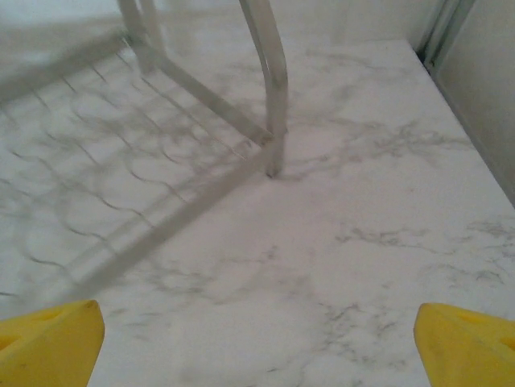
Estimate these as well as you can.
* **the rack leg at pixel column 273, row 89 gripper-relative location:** 1.0 cm right / 4.2 cm up / 21.1 cm forward
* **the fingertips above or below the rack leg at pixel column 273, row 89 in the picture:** below
